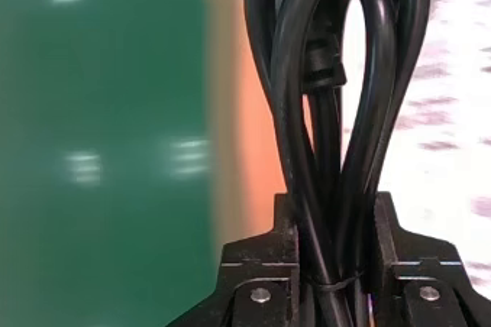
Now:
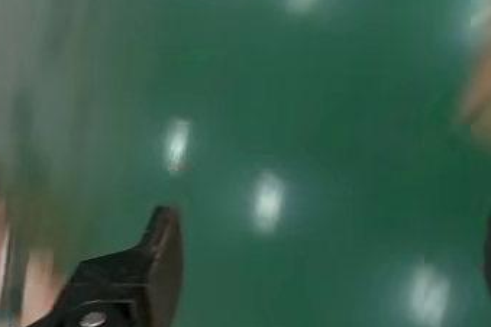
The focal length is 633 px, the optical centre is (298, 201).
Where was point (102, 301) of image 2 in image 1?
on the gripper
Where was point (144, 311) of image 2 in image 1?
on the gripper
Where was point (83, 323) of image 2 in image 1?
on the gripper
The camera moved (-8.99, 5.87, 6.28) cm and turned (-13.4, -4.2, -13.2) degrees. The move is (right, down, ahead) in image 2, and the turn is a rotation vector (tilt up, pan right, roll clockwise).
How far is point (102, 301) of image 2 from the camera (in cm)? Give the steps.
Same point in image 1: it moves with the camera, so can't triangulate
Depth ≈ 12.2 cm
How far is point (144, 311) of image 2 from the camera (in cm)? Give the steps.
Same point in image 1: it moves with the camera, so can't triangulate
Depth ≈ 12.8 cm
